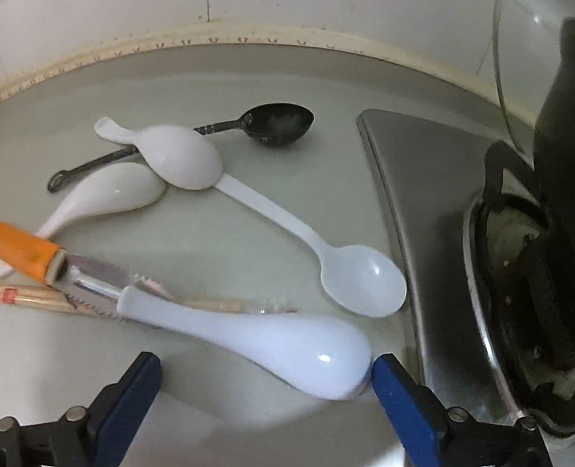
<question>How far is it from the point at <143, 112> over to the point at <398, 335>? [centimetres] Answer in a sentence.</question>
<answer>Taking depth into account, the point at <143, 112> and the point at <398, 335> are 25.5 cm apart.</answer>
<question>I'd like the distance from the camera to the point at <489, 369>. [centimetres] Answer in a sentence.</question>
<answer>The point at <489, 369> sits 10.6 cm from the camera.</answer>
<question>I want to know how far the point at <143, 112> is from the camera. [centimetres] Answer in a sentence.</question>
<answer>The point at <143, 112> lies at roughly 21.3 cm from the camera.</answer>
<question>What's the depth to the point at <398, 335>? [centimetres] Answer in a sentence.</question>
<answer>From the lens, the point at <398, 335> is about 12.4 cm away.</answer>
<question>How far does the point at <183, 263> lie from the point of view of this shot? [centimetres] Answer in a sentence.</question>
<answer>The point at <183, 263> sits 13.4 cm from the camera.</answer>
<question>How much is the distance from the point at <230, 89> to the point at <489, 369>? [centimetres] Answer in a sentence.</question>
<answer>The real-world distance between the point at <230, 89> and the point at <489, 369> is approximately 28.9 cm.</answer>
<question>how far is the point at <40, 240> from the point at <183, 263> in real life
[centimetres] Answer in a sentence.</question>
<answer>Going straight from the point at <183, 263> to the point at <40, 240> covers 8.8 cm.</answer>
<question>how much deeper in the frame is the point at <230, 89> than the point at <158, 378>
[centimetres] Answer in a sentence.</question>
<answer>With the point at <158, 378> set to zero depth, the point at <230, 89> sits at 14.4 cm.</answer>
